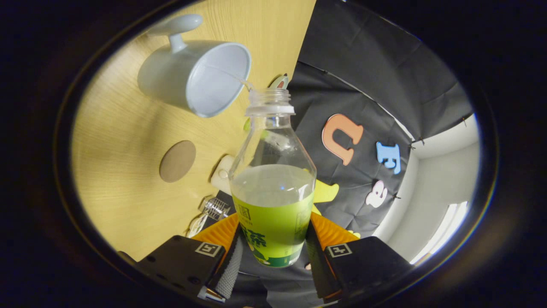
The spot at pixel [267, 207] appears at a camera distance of 81 millimetres.
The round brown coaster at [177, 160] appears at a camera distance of 275 millimetres.
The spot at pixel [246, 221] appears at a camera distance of 93 millimetres.
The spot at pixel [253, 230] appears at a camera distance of 93 millimetres.
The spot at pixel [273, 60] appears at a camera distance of 401 millimetres.
